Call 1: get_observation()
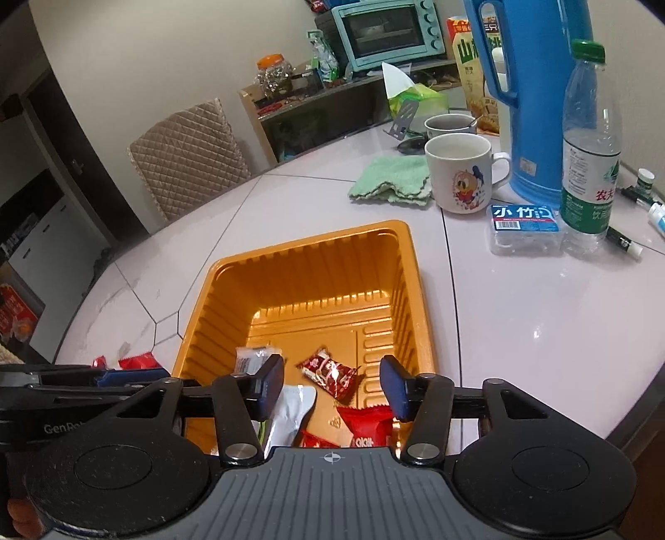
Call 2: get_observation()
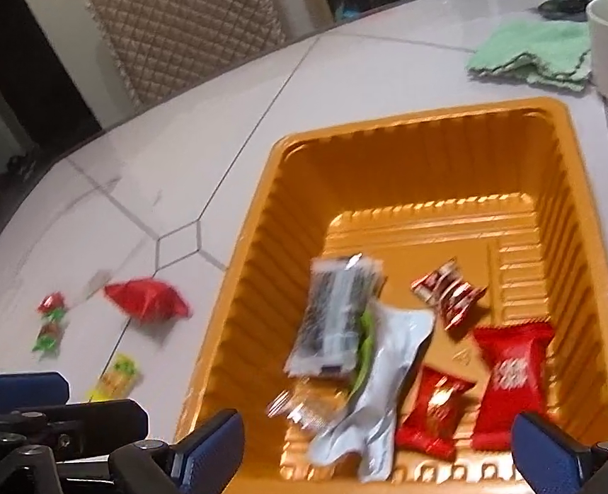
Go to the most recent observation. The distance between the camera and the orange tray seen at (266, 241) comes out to 346 millimeters.
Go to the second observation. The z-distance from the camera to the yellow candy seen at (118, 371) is 378 millimeters.
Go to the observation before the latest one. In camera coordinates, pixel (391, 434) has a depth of 194 millimeters.
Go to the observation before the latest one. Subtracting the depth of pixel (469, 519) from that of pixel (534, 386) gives 169 millimeters.
